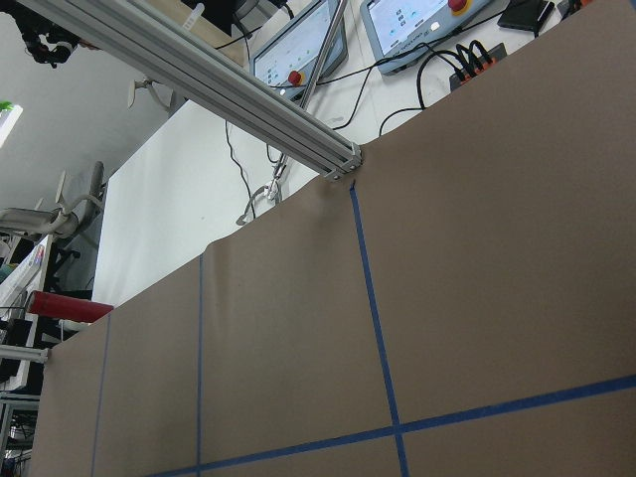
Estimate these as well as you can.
Say which is more distant from the camera: the spot at (563, 58) or the spot at (165, 141). The spot at (165, 141).
In terms of distance from the camera, does the spot at (336, 158) exceed the spot at (258, 207)? No.
I want to know how far the spot at (228, 84) is from the camera. Answer in centimeters. Roughly 53.3 cm.
what is distance of the spot at (156, 137) to the camera
Answer in centimeters. Roughly 157.7 cm.
does the spot at (484, 207) sit further than 23 cm away from the lens Yes.
